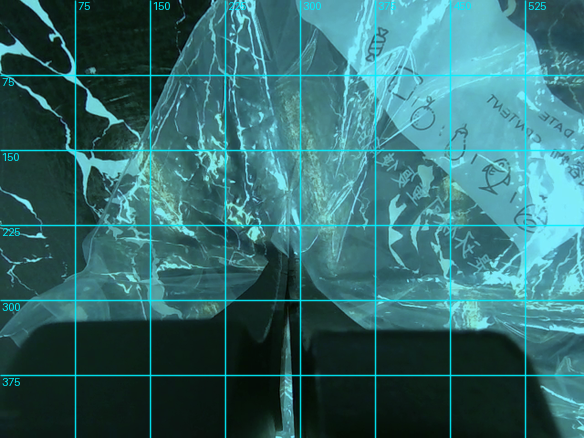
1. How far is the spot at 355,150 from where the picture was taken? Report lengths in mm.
140 mm
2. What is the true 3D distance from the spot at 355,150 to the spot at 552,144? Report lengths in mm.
83 mm
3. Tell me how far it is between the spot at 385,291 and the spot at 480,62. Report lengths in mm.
101 mm
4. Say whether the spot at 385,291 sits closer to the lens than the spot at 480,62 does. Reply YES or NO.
NO
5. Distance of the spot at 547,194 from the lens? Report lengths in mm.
152 mm
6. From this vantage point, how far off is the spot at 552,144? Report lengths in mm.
146 mm
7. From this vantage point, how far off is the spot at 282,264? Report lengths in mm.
134 mm
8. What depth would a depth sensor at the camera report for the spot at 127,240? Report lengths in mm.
141 mm
